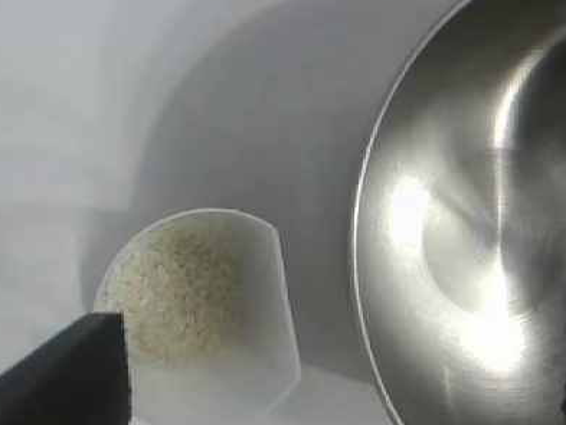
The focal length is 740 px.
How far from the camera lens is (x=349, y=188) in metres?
0.340

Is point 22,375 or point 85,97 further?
point 85,97

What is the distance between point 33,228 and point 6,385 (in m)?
0.215

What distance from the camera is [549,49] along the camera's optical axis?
31.8 cm

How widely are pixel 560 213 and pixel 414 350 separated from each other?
102mm

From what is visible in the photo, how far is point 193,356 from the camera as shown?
12.36 inches

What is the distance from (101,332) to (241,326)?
0.210 meters

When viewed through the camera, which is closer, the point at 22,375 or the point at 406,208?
the point at 22,375

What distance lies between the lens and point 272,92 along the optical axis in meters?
0.332

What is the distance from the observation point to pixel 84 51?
31.1 centimetres

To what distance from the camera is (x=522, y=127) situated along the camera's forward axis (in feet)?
1.151

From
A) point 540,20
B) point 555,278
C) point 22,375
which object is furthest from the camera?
point 555,278

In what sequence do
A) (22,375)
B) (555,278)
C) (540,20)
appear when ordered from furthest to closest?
1. (555,278)
2. (540,20)
3. (22,375)

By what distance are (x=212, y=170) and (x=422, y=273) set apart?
109mm

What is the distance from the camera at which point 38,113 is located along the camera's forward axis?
30.6cm

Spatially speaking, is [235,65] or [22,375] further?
[235,65]

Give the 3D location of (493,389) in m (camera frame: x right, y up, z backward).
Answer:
(0.098, -0.082, -0.341)

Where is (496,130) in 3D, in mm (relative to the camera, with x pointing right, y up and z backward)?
(103, 40, -350)

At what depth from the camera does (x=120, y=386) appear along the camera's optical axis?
123 mm

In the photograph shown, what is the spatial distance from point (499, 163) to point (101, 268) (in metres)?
0.189

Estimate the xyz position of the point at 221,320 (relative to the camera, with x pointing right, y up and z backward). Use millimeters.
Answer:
(-26, -45, -318)

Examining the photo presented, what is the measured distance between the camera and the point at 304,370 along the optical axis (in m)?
0.333
